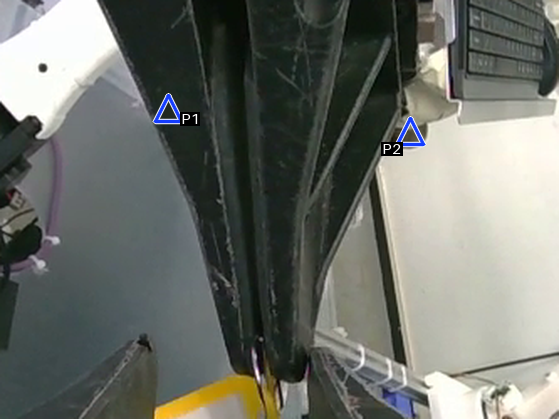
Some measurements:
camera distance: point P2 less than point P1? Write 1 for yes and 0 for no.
0
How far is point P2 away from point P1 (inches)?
61.4
